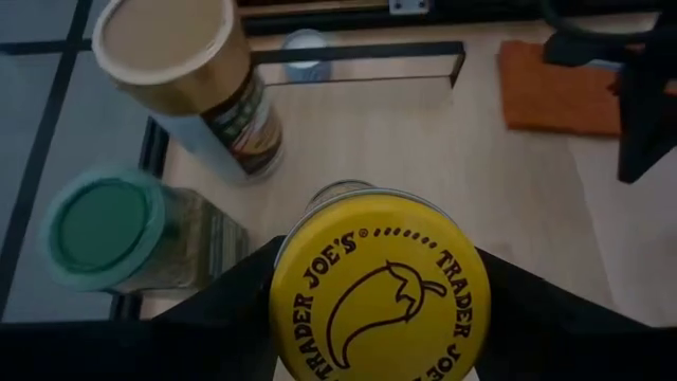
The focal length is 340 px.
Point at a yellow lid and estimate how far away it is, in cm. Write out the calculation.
Position in the image: (379, 290)
Edges: (272, 287), (488, 287)
Size in pixels = 488 - 272 = 216 px
True size ~ 4.5 cm
Depth = focal length * true size / size in pixels = 340 * 4.5 / 216 = 7.1 cm
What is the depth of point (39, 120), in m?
1.426
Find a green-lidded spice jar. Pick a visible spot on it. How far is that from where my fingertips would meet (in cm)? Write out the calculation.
Where the fingertips would meet: pixel (372, 253), depth ~ 11.0 cm
Green-lidded spice jar: pixel (138, 236), depth ~ 11.4 cm
Ahead = object depth - fingertip depth = 11.4 - 11.0 = 0.4 cm
Right of the fingertips ~ -7.8 cm
Down from the fingertips ~ -0.5 cm
Straight-line distance = sqrt(ahead**2 + right**2 + down**2) = sqrt(0.4**2 + (-7.8)**2 + (-0.5)**2) = 7.8 cm
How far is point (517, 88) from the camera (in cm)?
39.9
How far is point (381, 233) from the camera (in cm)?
6.8
